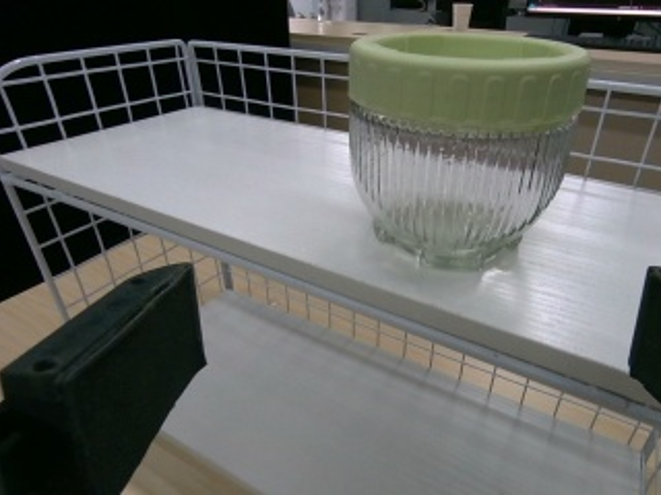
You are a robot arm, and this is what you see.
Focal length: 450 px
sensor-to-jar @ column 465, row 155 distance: 12.8 centimeters.
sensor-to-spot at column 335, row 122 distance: 171.5 centimeters.
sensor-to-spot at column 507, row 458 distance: 30.0 centimeters.
